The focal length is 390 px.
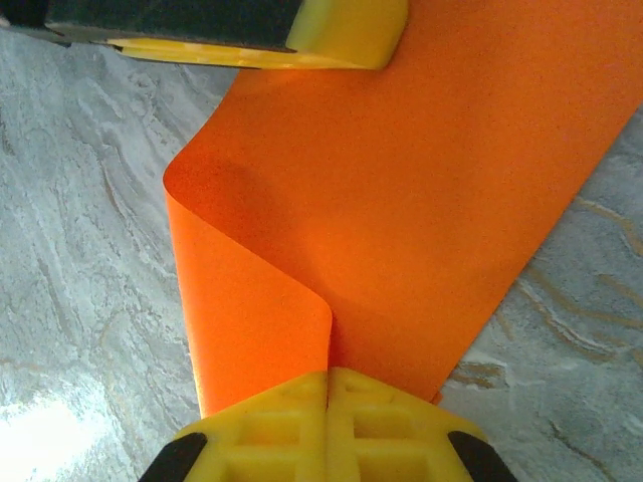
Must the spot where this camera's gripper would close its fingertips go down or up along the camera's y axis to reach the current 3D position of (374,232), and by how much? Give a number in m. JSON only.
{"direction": "up", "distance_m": 0.038}

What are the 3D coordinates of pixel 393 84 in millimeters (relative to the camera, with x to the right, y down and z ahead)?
(17, -38, 96)

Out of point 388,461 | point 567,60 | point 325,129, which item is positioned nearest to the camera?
point 388,461

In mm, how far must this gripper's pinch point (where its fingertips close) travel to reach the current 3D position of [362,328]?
17

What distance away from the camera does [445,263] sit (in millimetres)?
89

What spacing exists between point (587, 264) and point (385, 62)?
0.063 metres

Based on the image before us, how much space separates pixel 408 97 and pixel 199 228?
7.2cm

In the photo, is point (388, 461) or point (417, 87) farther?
point (417, 87)

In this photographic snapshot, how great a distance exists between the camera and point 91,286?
0.157 m

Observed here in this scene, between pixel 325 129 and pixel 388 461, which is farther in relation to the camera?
pixel 325 129

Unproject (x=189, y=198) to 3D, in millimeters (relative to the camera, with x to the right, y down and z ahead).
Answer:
(-42, -14, 124)

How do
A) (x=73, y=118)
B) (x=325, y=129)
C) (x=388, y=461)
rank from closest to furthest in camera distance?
(x=388, y=461) → (x=325, y=129) → (x=73, y=118)

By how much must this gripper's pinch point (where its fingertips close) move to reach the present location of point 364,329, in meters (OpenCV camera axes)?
(0.009, -0.013, 0.004)

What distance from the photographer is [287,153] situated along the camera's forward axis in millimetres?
110

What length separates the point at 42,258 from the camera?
0.577 feet

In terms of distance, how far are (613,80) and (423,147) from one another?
38 mm

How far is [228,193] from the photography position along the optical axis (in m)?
0.118

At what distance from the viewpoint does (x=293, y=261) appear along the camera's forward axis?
0.108 m

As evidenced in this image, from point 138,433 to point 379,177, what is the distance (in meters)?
0.125

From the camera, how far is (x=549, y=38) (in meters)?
0.080

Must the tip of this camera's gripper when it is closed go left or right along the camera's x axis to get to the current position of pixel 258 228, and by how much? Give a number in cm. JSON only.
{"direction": "left", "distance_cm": 2.0}

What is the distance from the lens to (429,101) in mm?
92

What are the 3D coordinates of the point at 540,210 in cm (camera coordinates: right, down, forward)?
(4.5, -0.6, 8.1)

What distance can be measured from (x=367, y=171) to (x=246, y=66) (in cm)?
4.7

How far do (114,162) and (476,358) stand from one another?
145 mm

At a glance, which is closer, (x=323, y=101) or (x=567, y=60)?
(x=567, y=60)

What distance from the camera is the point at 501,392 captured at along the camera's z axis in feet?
0.275
